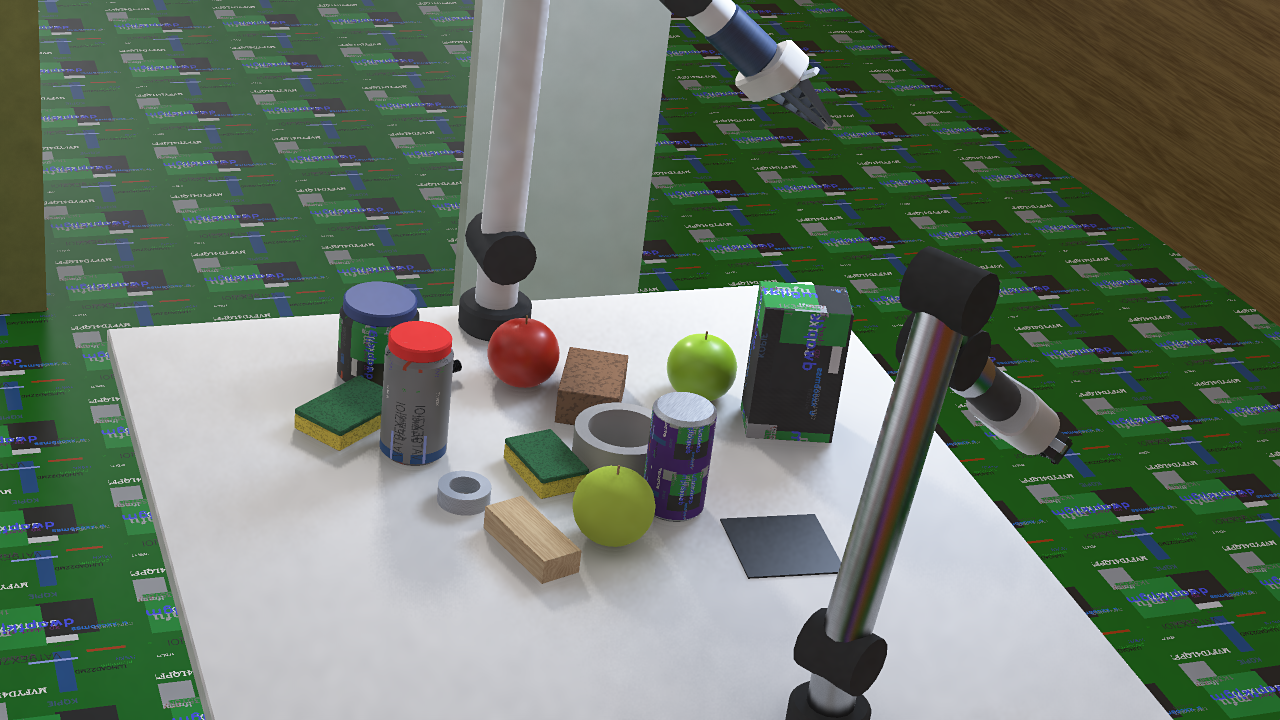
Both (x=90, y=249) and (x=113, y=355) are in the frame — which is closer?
(x=113, y=355)

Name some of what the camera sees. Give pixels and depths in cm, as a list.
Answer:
- tile (781, 546): 225.8 cm
- box (589, 382): 242.5 cm

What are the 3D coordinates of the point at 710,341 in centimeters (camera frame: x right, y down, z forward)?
(7.9, -2.1, 247.1)

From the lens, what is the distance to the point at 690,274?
4.753 meters

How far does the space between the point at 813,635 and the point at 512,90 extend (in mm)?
779

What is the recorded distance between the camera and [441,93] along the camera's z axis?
17.904ft

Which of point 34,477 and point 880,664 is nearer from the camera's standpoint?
point 880,664

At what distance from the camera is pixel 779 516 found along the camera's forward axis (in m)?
2.306

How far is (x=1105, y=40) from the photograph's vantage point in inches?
206.66

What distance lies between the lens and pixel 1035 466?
165.88 inches

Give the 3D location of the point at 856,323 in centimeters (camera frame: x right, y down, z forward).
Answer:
(45.5, -7.7, 464.0)

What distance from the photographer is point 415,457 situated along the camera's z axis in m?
2.307

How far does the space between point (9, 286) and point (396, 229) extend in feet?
2.882

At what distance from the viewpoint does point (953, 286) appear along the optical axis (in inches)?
71.29

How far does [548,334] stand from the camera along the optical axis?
2458 mm

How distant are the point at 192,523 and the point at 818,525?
0.639 metres

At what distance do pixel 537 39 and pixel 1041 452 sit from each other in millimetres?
722

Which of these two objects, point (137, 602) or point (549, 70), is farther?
point (549, 70)
